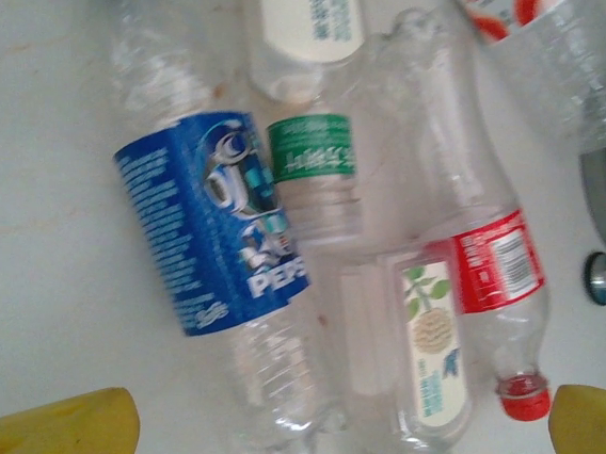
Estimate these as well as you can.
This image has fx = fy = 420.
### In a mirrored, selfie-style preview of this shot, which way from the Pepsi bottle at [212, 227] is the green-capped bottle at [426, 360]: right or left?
Left.

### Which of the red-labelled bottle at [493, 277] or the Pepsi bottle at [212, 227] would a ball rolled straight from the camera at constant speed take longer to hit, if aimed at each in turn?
The red-labelled bottle.

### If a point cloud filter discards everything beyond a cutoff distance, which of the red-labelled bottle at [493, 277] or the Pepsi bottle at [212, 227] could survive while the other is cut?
The Pepsi bottle.

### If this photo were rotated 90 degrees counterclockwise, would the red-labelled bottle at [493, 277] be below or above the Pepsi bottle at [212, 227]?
Above.

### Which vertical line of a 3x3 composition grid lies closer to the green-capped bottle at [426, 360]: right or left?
Right.

